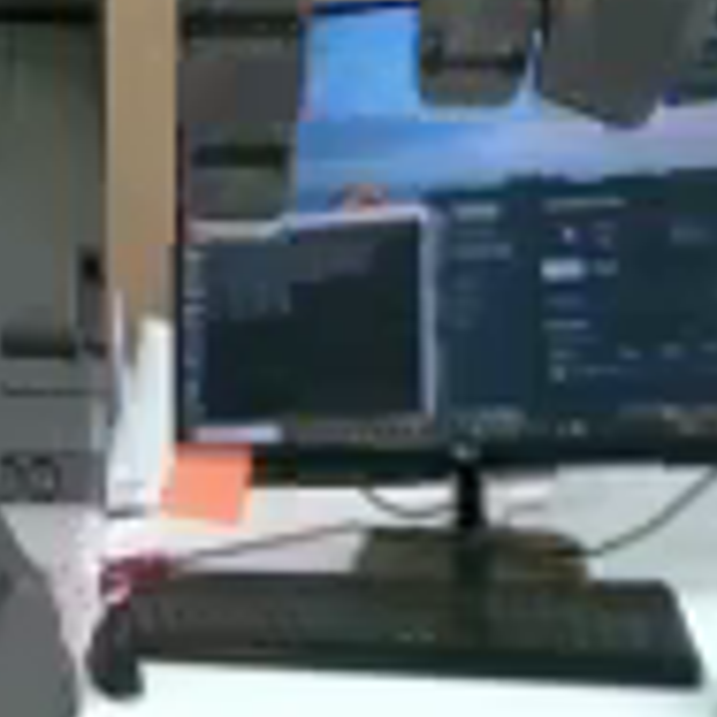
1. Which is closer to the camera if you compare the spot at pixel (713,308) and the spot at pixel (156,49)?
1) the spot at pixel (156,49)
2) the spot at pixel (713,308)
2
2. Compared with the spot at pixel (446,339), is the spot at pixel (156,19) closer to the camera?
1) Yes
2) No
2
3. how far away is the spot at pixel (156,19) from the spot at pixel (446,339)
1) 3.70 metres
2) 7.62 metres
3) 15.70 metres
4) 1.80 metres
4
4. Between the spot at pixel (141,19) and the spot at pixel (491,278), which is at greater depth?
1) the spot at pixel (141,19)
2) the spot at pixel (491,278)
1
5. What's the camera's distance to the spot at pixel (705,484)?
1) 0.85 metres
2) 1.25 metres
2
